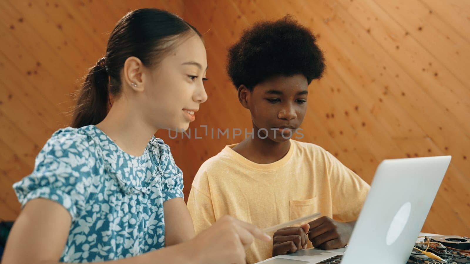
Roughly how long would you say the laptop is? In m, please. -> 0.350
what is distance of the yellow t-shirt to the camera
In m, please. -> 1.477
What is the depth value of the blue floral dress? In m, please. -> 1.037
